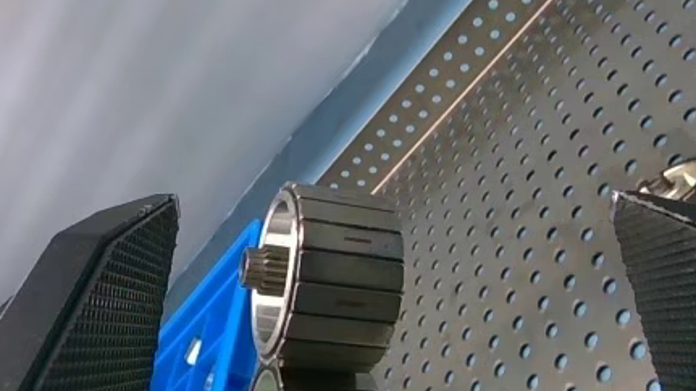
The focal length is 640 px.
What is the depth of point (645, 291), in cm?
9.6
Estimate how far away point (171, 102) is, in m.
0.751
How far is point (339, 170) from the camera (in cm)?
54.0
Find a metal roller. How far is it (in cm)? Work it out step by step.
Location: (322, 273)
Opposite edges: (313, 368), (330, 189)
Apparent span = sqrt((330 - 313)^2 + (368 - 189)^2) = 180 px
Real span: about 3.7 cm
Distance from the camera = focal length * real span / apparent span = 640 * 3.7 / 180 = 13.2 cm
